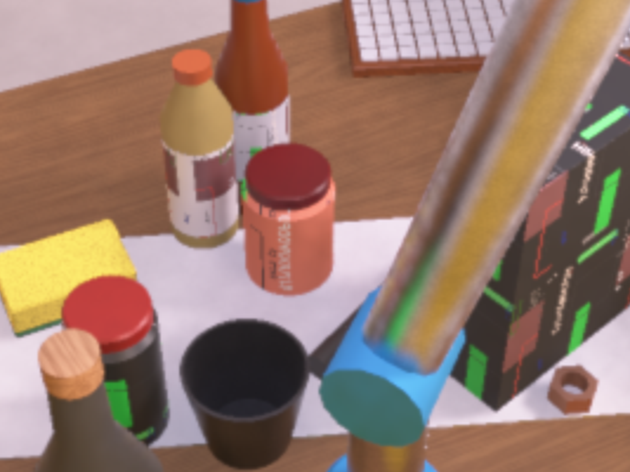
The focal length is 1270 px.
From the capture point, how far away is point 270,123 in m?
1.037

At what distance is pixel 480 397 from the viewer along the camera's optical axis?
962mm

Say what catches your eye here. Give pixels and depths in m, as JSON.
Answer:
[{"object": "sponge", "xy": [55, 272], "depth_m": 1.010}, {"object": "bottle", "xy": [251, 69], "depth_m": 1.000}, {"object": "box", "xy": [576, 239], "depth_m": 0.885}]

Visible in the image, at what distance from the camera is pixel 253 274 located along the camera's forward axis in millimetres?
1033

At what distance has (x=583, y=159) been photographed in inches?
32.46

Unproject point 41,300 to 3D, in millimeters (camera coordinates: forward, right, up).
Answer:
(989, -215, -51)

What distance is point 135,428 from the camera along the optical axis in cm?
90.3

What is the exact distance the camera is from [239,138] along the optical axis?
1044 millimetres

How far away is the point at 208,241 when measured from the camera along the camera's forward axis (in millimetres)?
1069

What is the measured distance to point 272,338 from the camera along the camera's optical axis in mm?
921
